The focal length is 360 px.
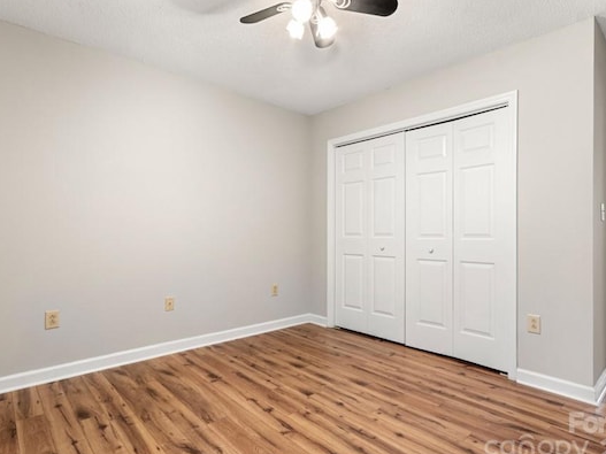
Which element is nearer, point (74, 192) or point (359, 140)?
point (74, 192)

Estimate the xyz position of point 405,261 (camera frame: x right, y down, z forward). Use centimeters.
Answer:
(94, 32, 328)

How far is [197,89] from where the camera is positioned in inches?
132

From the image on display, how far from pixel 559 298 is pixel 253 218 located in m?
2.69

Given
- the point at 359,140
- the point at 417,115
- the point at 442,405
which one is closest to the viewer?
the point at 442,405

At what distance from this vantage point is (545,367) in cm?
232

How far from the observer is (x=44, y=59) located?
2.62m

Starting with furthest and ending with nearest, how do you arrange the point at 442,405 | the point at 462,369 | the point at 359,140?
the point at 359,140 > the point at 462,369 > the point at 442,405

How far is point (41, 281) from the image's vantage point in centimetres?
258

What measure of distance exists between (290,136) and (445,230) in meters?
2.05

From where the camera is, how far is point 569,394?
2.19 m

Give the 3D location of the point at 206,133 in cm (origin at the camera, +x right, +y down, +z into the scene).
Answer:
(-89, -86, 343)

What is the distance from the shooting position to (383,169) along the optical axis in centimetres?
349

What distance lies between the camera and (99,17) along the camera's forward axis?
2409 mm

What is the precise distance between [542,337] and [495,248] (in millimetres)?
670

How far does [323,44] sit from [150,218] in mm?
1955

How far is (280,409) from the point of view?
6.94 feet

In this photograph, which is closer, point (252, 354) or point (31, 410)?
point (31, 410)

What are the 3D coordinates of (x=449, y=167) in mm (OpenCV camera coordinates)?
(1211, -494, 2948)

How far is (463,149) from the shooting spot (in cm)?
284

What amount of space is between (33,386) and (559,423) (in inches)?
128

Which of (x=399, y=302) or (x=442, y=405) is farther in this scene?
(x=399, y=302)

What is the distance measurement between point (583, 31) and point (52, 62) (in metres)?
3.55
